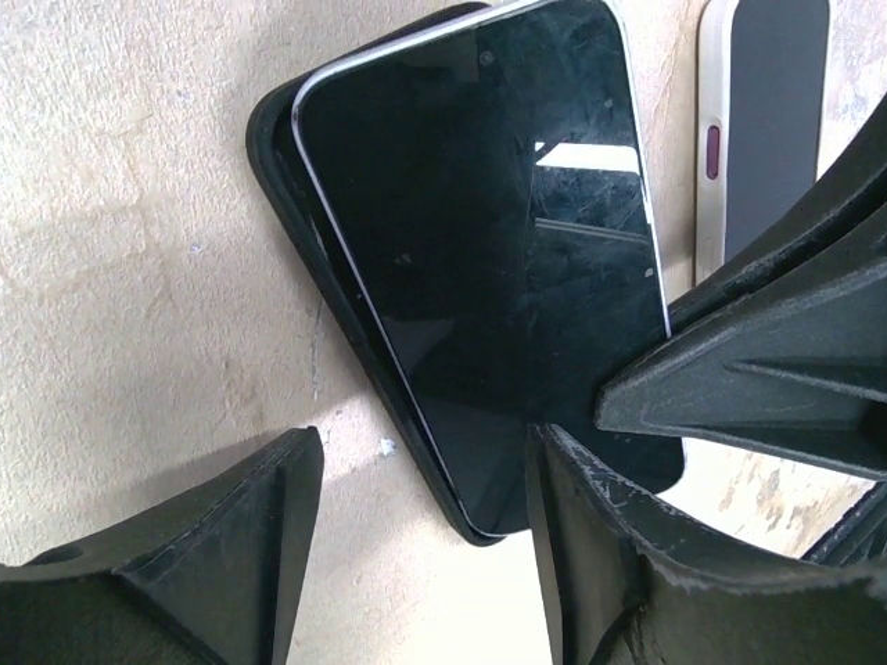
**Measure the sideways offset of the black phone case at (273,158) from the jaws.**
Left 3.1 cm

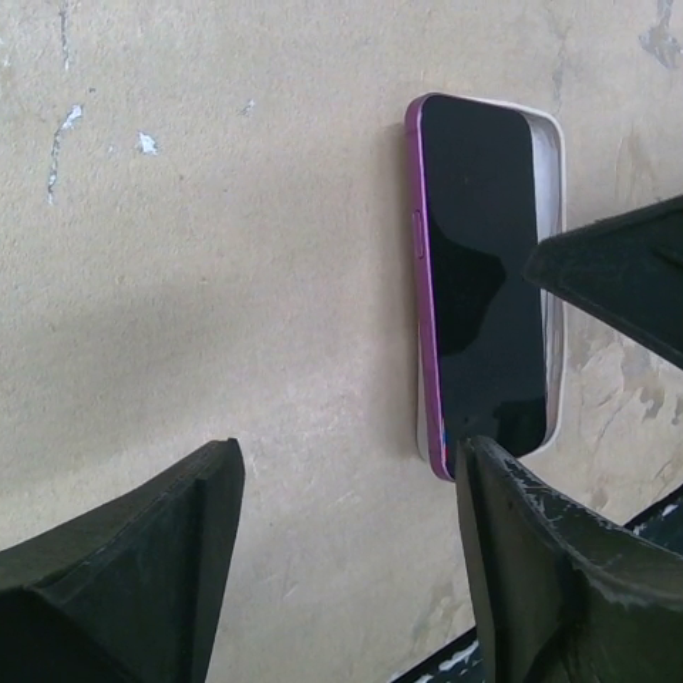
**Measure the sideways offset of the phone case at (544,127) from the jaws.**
Right 8.0 cm

